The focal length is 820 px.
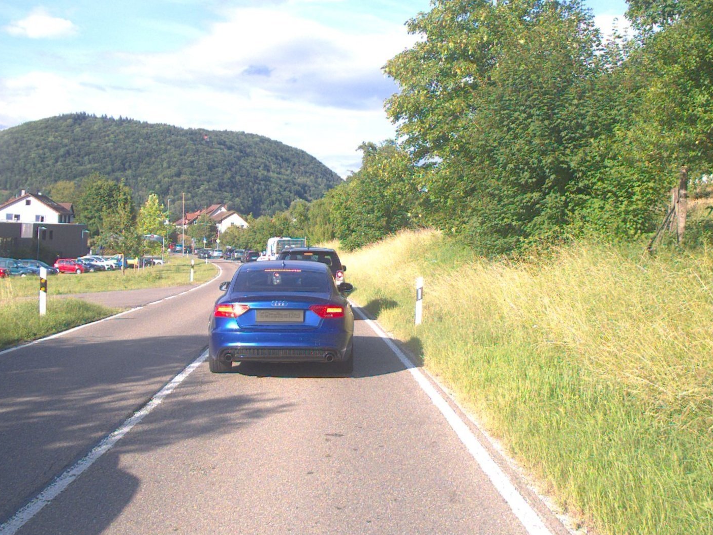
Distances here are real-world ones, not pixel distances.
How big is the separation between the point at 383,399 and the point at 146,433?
2.63 metres

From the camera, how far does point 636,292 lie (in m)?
11.3

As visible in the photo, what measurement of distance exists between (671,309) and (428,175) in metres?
20.2

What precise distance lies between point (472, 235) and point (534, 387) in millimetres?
20520

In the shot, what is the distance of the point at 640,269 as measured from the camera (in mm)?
14264

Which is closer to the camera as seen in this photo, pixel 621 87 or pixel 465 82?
pixel 621 87

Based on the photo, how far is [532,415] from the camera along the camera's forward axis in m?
6.98

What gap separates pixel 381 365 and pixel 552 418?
15.2ft

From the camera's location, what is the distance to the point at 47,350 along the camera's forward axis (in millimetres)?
12461

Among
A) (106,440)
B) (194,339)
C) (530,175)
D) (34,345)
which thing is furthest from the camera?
(530,175)

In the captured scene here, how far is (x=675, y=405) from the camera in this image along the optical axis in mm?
7127

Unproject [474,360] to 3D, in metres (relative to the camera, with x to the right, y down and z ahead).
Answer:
(1.50, 1.12, 10.43)

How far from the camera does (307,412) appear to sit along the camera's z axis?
7879 mm

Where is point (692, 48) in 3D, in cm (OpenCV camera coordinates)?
(493, -307, 1197)

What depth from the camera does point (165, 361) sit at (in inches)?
451

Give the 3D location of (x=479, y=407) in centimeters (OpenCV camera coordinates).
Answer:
(123, 133, 822)

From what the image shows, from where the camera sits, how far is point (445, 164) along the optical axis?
98.2 feet

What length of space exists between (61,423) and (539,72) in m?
20.4

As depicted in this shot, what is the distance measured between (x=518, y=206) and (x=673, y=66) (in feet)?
38.2

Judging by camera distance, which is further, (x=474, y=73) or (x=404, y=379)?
(x=474, y=73)

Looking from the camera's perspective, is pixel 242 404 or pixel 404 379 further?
pixel 404 379

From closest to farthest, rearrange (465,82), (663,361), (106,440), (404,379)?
(106,440)
(663,361)
(404,379)
(465,82)

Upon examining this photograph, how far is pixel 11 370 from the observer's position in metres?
10.4
